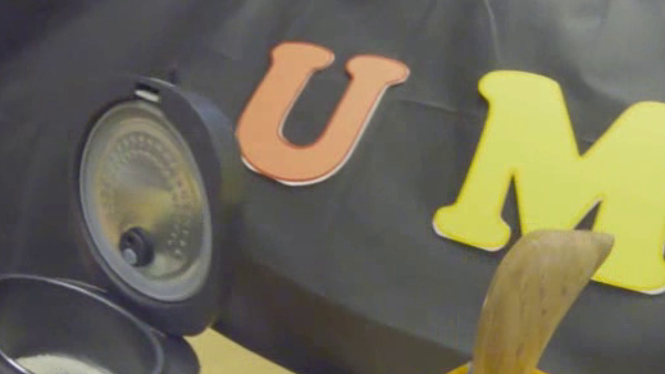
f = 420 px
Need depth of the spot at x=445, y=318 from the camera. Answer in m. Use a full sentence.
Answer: The z-distance from the camera to the spot at x=445, y=318 is 0.553 metres.
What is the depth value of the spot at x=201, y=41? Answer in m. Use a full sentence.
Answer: Along the camera's viewing axis, the spot at x=201, y=41 is 0.932 metres out.
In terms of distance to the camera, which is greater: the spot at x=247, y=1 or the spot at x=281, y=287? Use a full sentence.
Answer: Out of the spot at x=247, y=1 and the spot at x=281, y=287, the one further from the camera is the spot at x=247, y=1.
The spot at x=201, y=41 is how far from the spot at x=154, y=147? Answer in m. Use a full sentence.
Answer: Measured in 3D, the distance from the spot at x=154, y=147 to the spot at x=201, y=41 is 0.691 metres.
